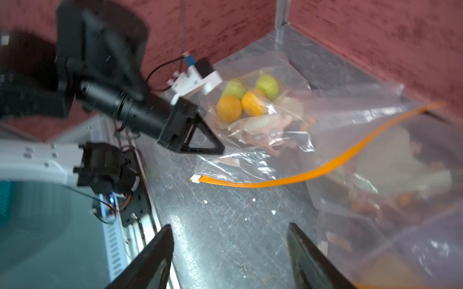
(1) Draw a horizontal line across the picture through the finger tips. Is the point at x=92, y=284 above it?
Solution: No.
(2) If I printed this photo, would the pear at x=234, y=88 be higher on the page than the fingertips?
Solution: Yes.
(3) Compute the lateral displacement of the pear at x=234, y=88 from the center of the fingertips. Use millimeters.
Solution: 13 millimeters right, more or less.
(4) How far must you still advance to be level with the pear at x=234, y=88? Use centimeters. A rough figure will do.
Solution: Roughly 42 centimeters ahead of the tips.
